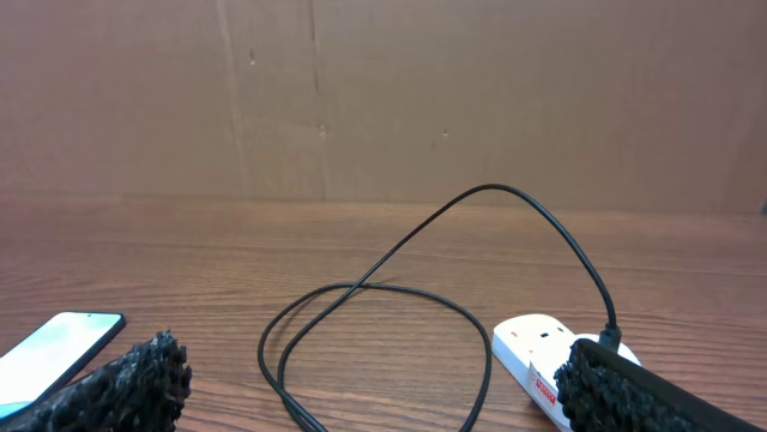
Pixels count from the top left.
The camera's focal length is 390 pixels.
The arm's lateral step to align the jaws with the phone seen at (43,361) is 0.29 m to the left.
The end-effector-frame vertical offset from the gripper line to the phone seen at (43,361) comes out to 0.18 m down.
